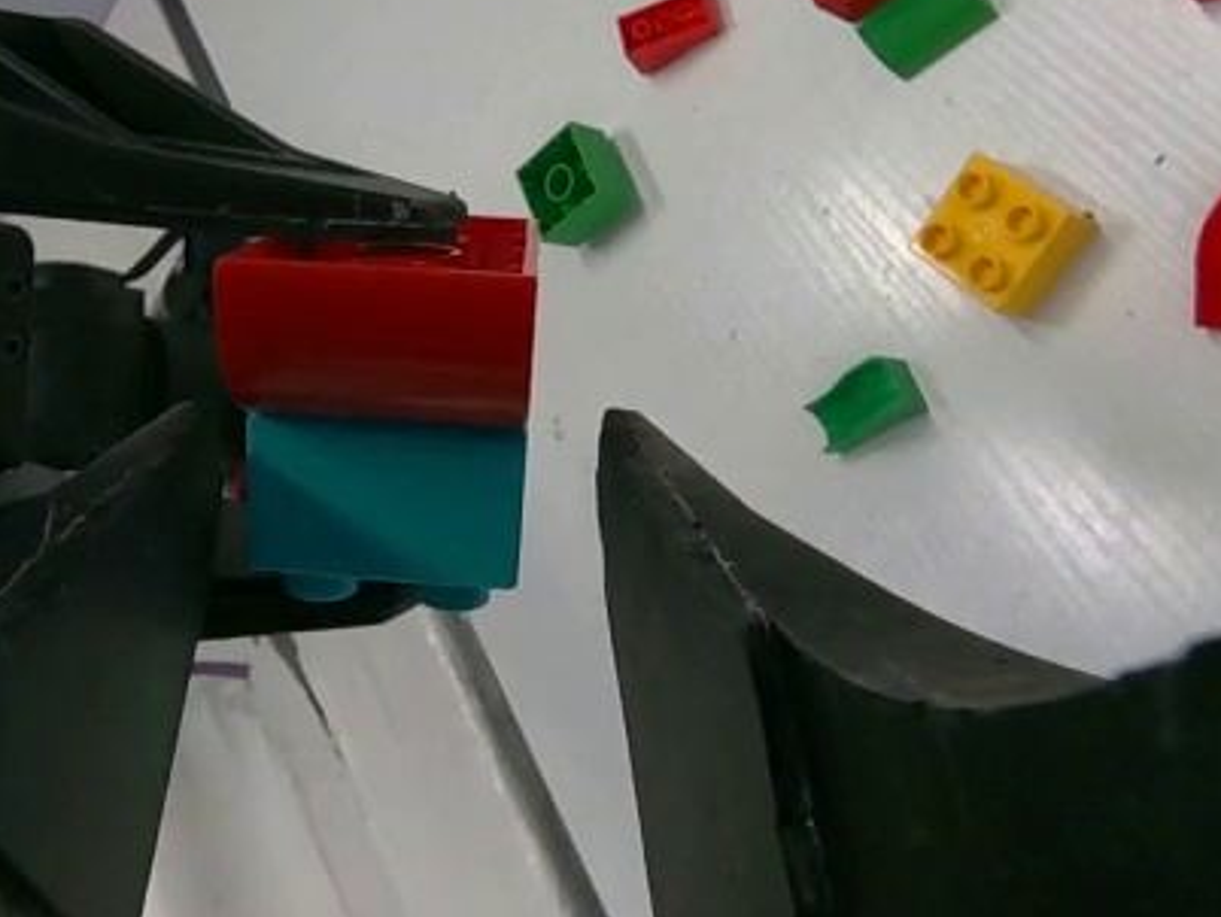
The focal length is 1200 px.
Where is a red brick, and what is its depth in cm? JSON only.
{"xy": [375, 323], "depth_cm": 12.1}
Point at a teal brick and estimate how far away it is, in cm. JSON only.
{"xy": [390, 508], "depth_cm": 13.3}
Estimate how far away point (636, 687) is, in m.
0.122
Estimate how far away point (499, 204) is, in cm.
48.2
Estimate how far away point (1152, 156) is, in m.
0.302
